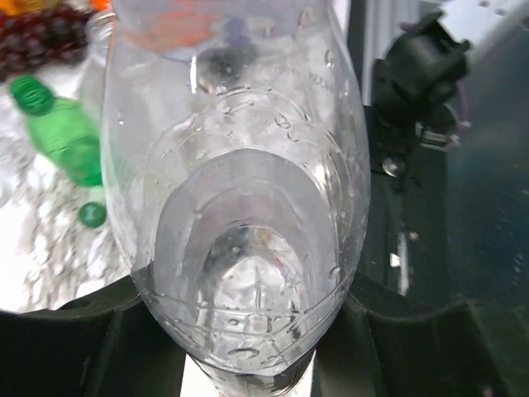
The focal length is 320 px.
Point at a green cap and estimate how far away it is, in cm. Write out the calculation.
Pixel: (34, 97)
Endpoints: (19, 107), (42, 83)
Apparent size = sqrt((42 - 19)**2 + (107 - 83)**2) = 33 px
Actual size ~ 2.8 cm
Depth = focal length * actual size / apparent size = 320 * 2.8 / 33 = 27.2 cm
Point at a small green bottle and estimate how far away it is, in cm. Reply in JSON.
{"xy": [61, 131], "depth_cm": 29.6}
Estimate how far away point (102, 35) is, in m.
0.210
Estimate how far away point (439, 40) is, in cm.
34.8
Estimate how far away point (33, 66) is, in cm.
43.9
